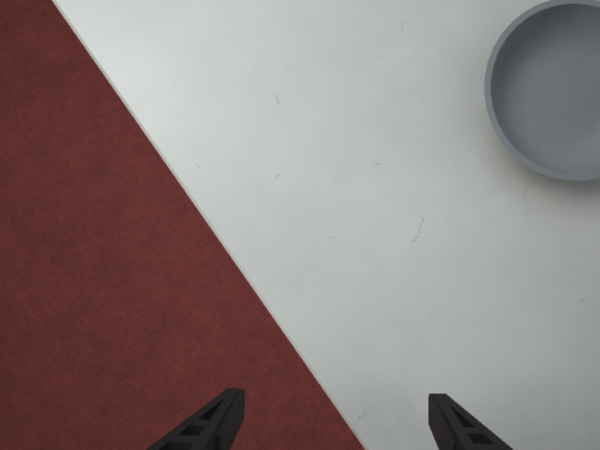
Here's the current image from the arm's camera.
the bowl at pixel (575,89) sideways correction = 4.6 inches to the right.
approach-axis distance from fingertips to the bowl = 2.1 inches.
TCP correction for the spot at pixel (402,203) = 1.3 inches to the right, 2.9 inches up.
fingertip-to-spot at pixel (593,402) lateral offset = 5.1 inches to the right.
